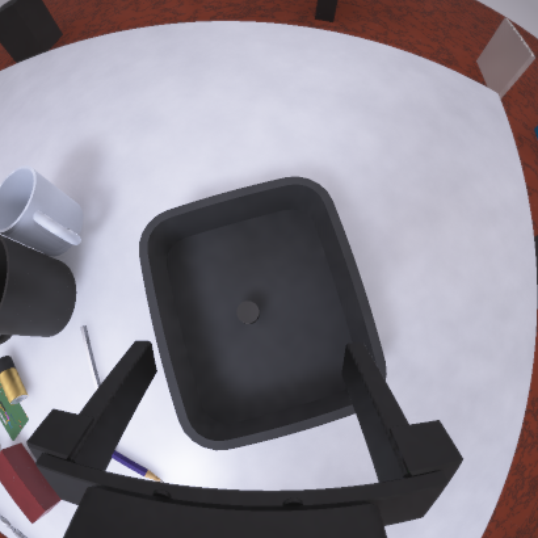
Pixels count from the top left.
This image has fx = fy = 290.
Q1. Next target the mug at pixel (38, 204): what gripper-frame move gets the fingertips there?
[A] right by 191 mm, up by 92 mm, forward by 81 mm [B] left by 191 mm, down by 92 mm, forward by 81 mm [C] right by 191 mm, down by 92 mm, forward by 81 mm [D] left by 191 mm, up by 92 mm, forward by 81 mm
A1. D

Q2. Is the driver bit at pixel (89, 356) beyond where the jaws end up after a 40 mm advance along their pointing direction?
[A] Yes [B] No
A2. A

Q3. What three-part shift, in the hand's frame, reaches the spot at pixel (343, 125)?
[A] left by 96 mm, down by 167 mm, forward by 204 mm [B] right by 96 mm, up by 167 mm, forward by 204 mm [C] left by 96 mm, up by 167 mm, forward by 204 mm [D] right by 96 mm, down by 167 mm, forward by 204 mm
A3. B

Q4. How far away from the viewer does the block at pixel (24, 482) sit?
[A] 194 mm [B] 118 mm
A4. A

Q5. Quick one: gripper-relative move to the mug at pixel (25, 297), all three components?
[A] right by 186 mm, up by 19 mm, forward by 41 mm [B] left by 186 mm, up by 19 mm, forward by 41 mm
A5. B

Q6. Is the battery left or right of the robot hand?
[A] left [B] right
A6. A

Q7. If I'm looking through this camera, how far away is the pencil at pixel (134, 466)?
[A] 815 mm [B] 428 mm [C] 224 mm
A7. C

